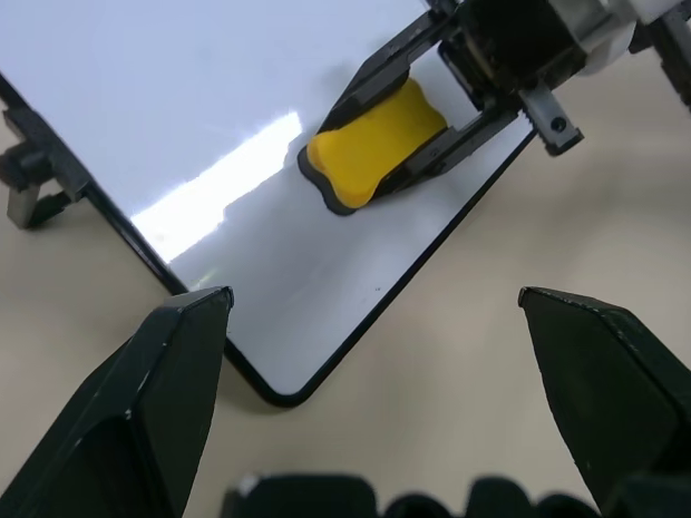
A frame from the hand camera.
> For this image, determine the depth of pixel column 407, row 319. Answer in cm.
approx. 19.9 centimeters
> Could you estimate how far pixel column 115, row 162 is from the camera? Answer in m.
approx. 0.151 meters
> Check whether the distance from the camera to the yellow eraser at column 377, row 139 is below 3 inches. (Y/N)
N
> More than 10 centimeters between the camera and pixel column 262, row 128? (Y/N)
Y
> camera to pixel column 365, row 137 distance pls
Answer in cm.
approx. 17.7 centimeters
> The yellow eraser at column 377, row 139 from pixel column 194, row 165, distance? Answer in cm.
approx. 7.1 centimeters
